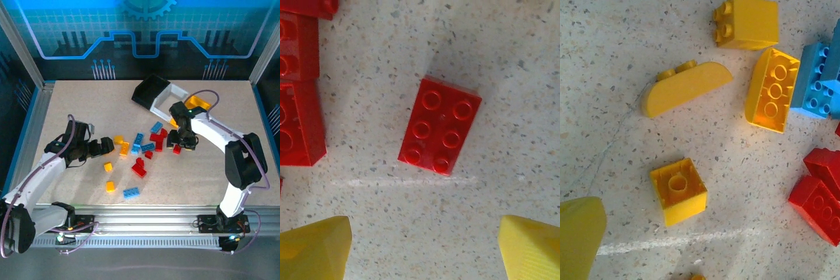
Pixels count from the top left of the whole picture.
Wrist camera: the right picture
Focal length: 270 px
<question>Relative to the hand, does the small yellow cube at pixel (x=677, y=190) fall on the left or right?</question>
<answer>Left.</answer>
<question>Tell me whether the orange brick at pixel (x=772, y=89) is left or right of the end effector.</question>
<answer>Right.</answer>
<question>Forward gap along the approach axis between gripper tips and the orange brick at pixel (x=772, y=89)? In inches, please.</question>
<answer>5.4 inches.</answer>
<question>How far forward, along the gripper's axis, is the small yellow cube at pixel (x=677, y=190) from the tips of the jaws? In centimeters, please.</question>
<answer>7.6 centimeters.</answer>
